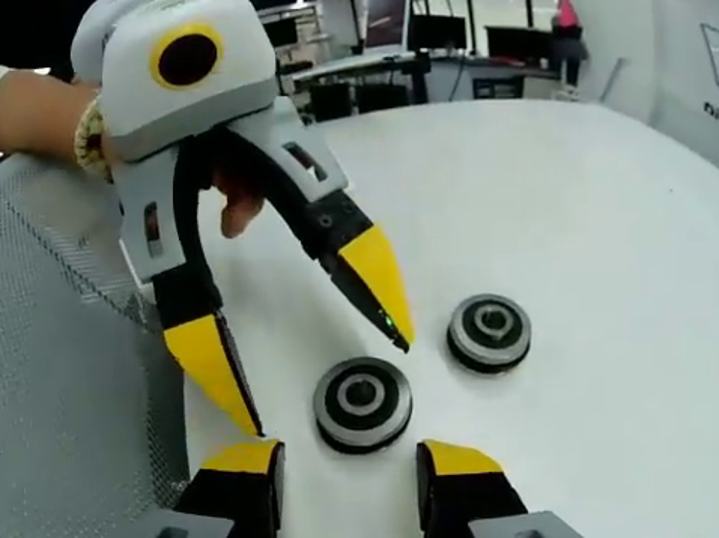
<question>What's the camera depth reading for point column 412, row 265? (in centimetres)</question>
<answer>21.1 cm</answer>
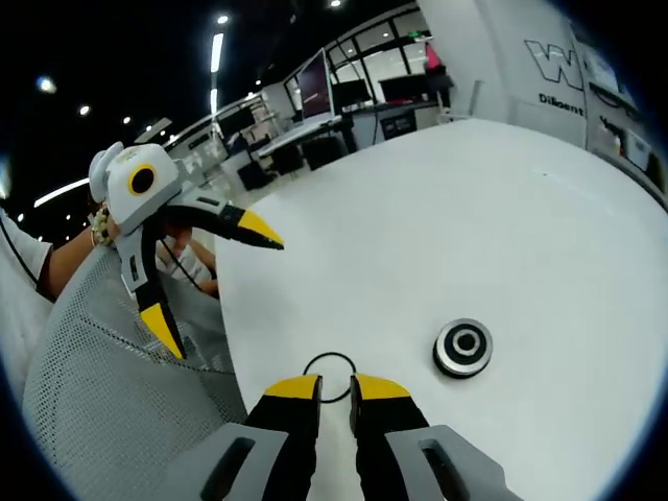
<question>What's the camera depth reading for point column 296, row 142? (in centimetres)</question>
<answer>56.9 cm</answer>
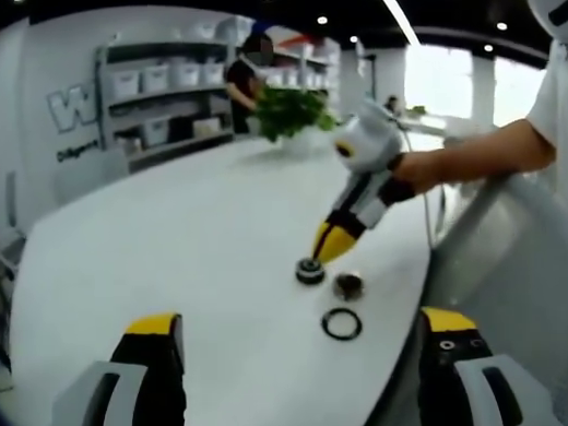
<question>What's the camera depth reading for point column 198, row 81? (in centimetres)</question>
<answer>201.9 cm</answer>
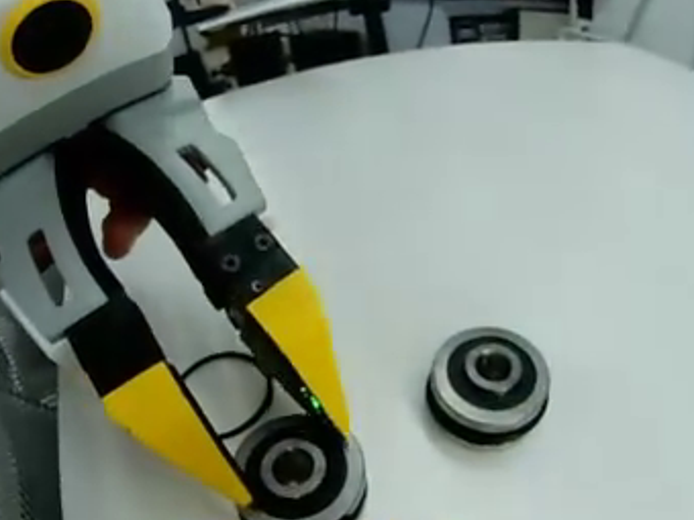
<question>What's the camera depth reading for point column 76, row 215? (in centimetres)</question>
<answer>11.6 cm</answer>
